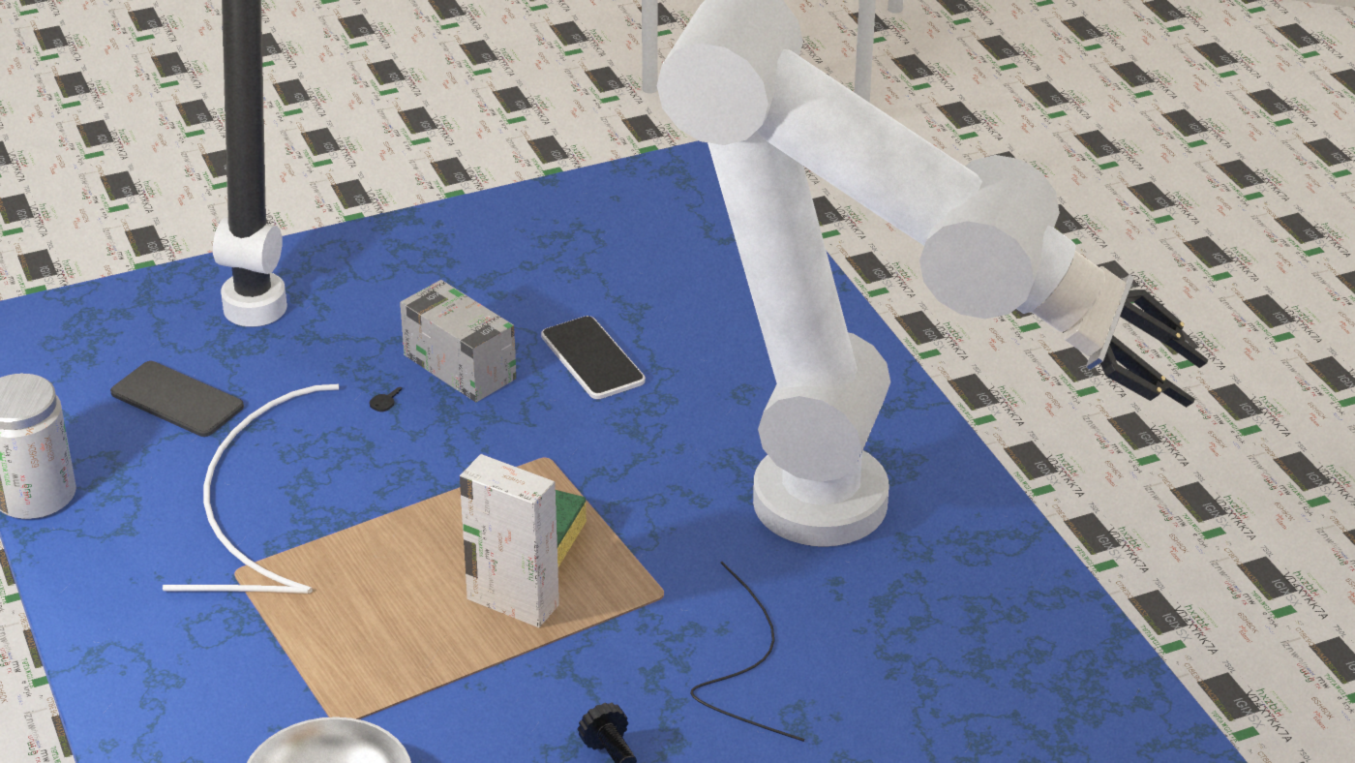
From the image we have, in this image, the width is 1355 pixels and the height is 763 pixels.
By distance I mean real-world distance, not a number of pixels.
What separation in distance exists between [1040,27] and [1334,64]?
532 mm

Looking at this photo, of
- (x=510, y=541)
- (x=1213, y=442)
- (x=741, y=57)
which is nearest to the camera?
(x=741, y=57)

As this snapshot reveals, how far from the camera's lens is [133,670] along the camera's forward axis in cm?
255.1

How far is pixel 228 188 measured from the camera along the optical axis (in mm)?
2921

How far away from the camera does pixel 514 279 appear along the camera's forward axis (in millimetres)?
3077

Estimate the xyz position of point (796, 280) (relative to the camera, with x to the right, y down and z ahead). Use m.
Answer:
(0.117, -0.100, 2.541)

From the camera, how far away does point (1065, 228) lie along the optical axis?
4.236m

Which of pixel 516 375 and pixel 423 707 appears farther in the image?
pixel 516 375

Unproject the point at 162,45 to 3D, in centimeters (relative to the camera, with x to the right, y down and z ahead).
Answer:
(-93.9, -61.3, 469.0)

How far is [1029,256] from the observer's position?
238.6 cm

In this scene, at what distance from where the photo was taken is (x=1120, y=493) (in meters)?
3.707

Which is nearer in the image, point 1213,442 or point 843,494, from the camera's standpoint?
point 843,494

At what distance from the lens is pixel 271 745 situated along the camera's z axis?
242.7cm

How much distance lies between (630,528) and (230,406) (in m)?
0.489

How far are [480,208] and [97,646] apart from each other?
0.851 m

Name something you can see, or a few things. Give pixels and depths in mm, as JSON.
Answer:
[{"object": "bolt", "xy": [607, 731], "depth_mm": 2441}, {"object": "box", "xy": [458, 340], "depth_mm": 2856}]

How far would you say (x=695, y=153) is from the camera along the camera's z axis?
3296 millimetres

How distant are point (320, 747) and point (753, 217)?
657 mm
